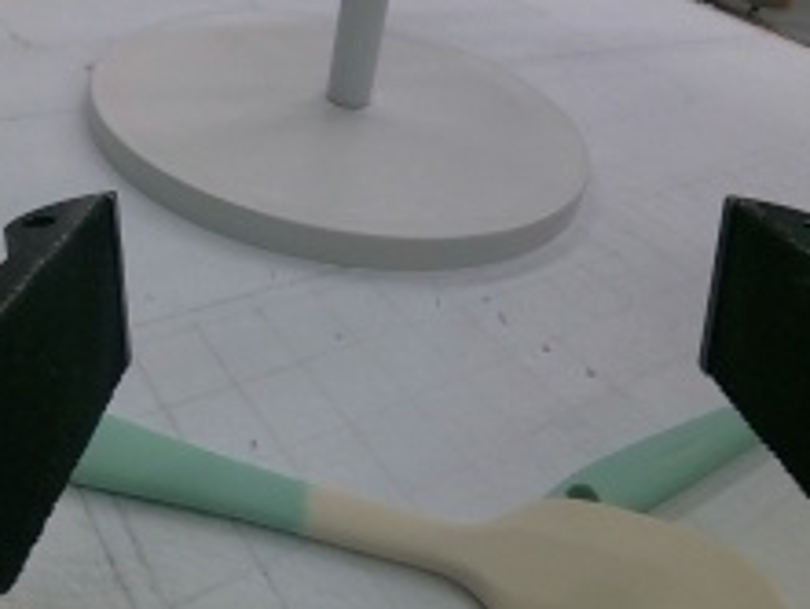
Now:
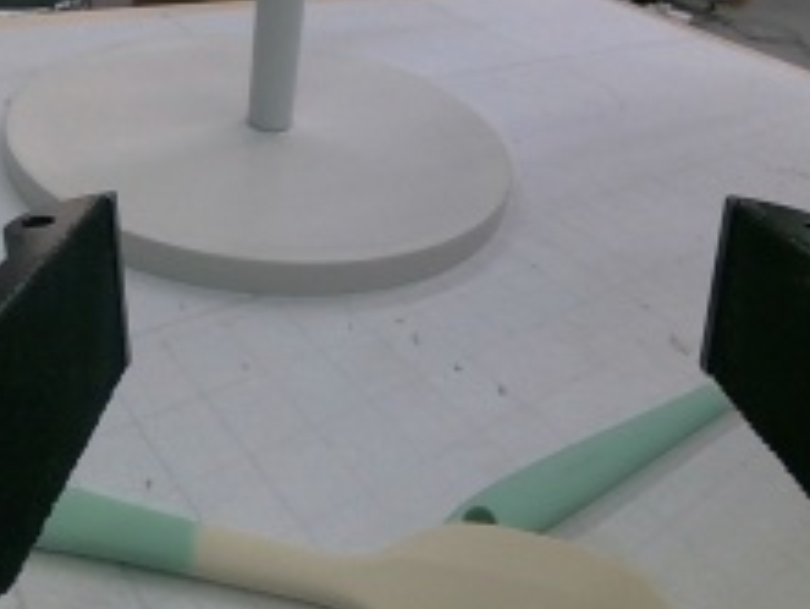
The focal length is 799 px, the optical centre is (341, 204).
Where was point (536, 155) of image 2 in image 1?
[609, 144]
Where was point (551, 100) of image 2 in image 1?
[620, 91]
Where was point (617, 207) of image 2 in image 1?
[693, 199]
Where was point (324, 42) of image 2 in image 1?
[395, 22]
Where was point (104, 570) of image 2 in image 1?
[217, 525]
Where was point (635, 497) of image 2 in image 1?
[731, 484]
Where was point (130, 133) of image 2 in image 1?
[212, 103]
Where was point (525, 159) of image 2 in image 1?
[598, 147]
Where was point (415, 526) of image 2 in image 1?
[516, 500]
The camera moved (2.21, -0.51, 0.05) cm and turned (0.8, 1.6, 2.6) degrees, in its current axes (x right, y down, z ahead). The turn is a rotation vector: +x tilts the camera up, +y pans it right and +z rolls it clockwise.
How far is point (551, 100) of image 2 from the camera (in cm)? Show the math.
Match in image 1: (620, 91)
Lens distortion: small
Corrected for the turn = (620, 91) rotated by (-0.8, -1.6, -2.6) degrees = (590, 91)
Disparity in x = 590 − 551 = 39 px
Pixels from centre = 590 − 341 = 249 px
Depth = (focal length × move right − pixels from centre × move ahead) ÷ disparity = (799 × 2.21 − 249 × 0.05) ÷ 39 = (1765.79 − 12.45) ÷ 39 = 1753.34 ÷ 39 = 45.0 cm
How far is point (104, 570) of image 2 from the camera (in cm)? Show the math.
Match in image 1: (217, 525)
Lens distortion: small
Corrected for the turn = (217, 525) rotated by (-0.8, -1.6, -2.6) degrees = (208, 545)
Disparity in x = 208 − 104 = 104 px
Pixels from centre = 208 − 341 = -133 px
Depth = (focal length × move right − pixels from centre × move ahead) ÷ disparity = (799 × 2.21 − (-133) × 0.05) ÷ 104 = (1765.79 − (-6.65)) ÷ 104 = 1772.44 ÷ 104 = 17.0 cm
